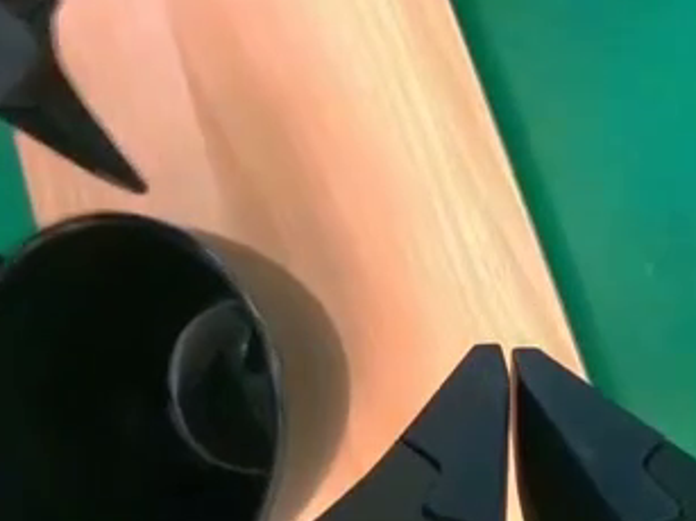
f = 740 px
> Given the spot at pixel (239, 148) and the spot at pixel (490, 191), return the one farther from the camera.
spot at pixel (239, 148)
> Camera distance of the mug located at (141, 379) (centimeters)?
28.4
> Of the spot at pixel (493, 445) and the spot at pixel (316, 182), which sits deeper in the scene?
spot at pixel (316, 182)
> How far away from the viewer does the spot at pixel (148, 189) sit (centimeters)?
28.4
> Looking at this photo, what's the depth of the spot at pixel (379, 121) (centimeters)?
27.4
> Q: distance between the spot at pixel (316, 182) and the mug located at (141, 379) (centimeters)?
9.6
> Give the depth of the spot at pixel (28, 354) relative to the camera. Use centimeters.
24.3
